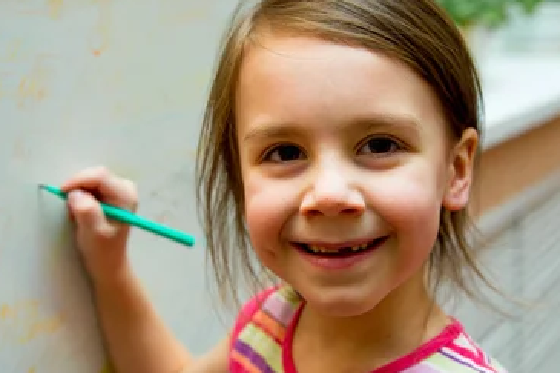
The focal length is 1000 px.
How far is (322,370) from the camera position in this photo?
780 millimetres

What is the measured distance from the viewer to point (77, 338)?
2.74 feet

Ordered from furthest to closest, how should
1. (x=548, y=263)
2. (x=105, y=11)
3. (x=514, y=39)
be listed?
1. (x=514, y=39)
2. (x=548, y=263)
3. (x=105, y=11)

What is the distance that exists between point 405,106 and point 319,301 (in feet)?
0.49

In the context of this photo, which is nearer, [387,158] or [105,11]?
[387,158]

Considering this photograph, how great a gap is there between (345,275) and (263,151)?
0.35 ft

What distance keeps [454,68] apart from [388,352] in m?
0.22

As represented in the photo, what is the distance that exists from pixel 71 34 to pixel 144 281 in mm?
240

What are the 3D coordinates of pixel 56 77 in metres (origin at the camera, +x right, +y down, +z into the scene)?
(-0.17, -0.08, 0.77)

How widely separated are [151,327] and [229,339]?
0.23 ft

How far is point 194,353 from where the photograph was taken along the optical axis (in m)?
0.99

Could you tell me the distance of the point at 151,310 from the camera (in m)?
0.87

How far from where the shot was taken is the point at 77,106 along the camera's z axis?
2.62 feet

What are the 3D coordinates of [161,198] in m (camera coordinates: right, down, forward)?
(-0.11, 0.01, 0.91)

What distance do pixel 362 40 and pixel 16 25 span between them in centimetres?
25

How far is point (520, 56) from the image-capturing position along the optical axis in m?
2.42

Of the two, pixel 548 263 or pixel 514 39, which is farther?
pixel 514 39

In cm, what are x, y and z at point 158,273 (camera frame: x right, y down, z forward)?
(-11, 8, 93)

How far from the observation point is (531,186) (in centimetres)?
172

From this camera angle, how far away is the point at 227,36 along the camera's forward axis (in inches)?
31.7

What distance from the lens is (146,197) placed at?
892 millimetres

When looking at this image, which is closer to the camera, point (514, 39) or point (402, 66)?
point (402, 66)

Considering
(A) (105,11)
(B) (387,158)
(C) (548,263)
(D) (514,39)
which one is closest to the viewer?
(B) (387,158)
